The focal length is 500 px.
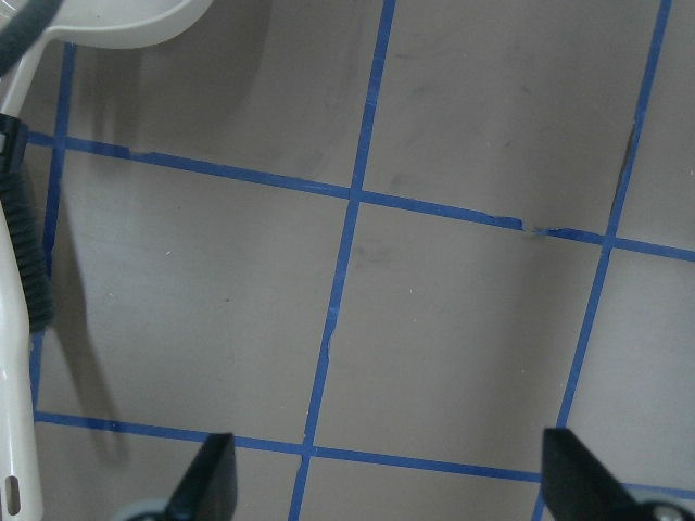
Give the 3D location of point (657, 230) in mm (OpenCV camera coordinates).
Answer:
(277, -24, 457)

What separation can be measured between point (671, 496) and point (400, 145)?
44.6 centimetres

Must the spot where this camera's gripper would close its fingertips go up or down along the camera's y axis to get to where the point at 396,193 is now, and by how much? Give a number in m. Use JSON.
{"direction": "up", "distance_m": 0.115}

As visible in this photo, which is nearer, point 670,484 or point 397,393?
point 397,393

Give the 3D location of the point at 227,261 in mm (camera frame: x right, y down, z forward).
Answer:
(-108, 3, 429)

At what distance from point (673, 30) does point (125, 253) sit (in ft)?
1.660

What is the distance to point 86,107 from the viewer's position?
0.400 m

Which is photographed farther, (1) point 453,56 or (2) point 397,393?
(2) point 397,393

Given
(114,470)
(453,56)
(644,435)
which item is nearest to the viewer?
(453,56)

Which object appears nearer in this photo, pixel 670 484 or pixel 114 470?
pixel 114 470

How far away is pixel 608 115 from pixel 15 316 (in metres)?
0.505

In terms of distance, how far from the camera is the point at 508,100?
1.403ft

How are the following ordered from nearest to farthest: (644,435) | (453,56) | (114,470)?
(453,56)
(114,470)
(644,435)

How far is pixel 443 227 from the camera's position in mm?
440

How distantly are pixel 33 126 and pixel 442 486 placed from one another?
18.77 inches

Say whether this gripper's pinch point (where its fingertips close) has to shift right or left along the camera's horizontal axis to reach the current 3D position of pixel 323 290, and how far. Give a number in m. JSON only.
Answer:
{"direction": "left", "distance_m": 0.038}

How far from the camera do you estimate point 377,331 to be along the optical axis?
0.450 metres

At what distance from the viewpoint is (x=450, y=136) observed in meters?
0.428

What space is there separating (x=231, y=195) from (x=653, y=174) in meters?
0.372

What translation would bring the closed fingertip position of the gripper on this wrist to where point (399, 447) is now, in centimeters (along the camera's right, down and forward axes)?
(3.1, 11.8, 30.9)

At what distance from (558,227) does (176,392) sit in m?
0.370

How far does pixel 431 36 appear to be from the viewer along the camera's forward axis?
414 millimetres

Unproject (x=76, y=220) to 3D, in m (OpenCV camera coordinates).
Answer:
(-0.229, -0.030, 0.413)

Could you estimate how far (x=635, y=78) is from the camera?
43.4cm

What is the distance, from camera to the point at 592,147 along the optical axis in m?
0.440

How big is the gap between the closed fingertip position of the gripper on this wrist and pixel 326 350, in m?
0.292

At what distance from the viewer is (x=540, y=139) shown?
43.5 cm
